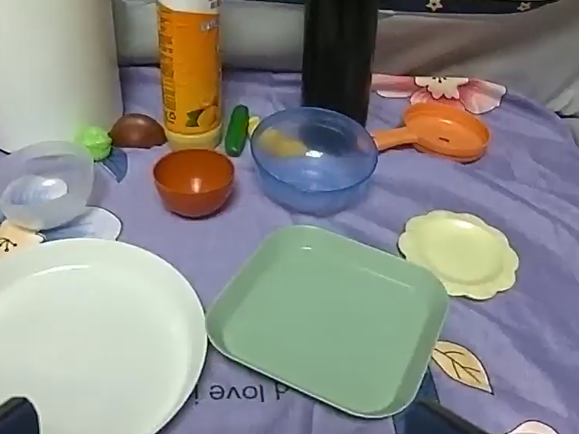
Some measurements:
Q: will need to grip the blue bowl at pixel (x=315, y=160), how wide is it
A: 101 millimetres
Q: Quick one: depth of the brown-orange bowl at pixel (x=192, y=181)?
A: 470 millimetres
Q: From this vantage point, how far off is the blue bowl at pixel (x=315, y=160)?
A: 489 millimetres
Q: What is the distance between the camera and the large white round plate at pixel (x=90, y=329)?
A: 379 millimetres
